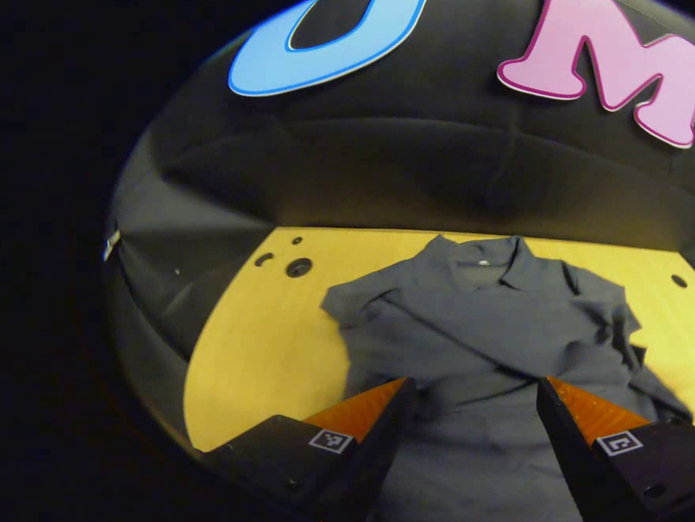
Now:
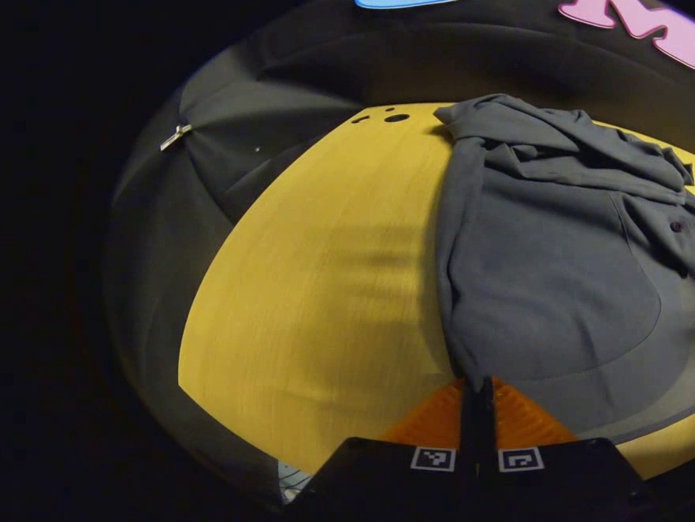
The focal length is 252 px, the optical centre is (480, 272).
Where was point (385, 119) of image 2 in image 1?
[287, 267]
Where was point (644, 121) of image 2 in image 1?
[599, 231]
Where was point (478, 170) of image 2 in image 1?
hidden
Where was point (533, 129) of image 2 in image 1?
[433, 351]
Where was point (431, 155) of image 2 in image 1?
[326, 367]
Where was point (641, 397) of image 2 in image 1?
out of view
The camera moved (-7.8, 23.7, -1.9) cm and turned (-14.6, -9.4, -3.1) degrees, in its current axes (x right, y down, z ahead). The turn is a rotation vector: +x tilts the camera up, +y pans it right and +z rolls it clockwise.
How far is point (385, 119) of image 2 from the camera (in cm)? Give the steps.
Same point in image 1: (287, 267)
Lens distortion: too large to triangulate
Estimated depth ≈ 42.6 cm
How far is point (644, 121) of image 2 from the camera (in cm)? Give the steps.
Same point in image 1: (599, 231)
Lens distortion: too large to triangulate
Estimated depth ≈ 43.1 cm
